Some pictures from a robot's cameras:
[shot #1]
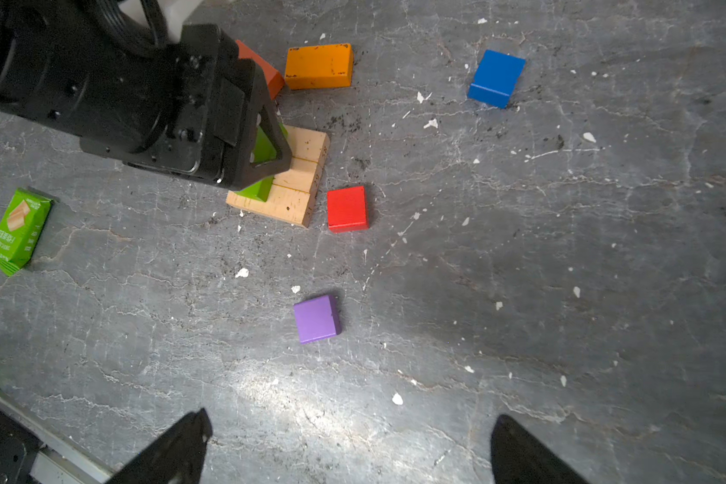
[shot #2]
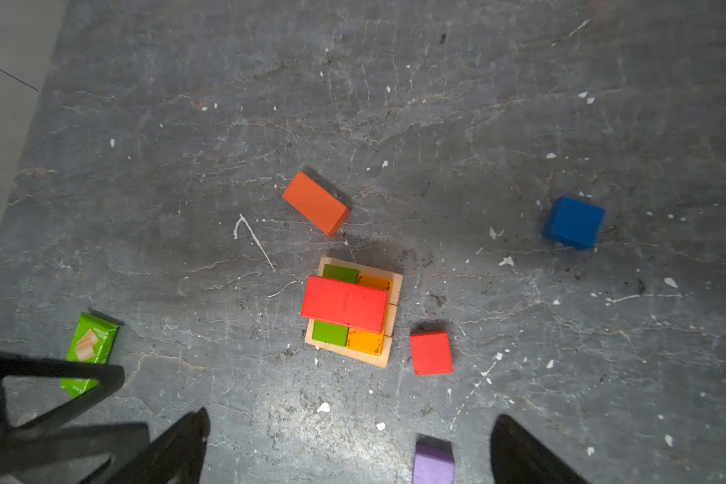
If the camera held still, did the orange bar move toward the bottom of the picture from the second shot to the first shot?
no
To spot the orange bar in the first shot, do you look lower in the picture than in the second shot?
no
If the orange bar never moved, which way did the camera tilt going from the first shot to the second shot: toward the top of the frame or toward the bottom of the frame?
toward the top of the frame
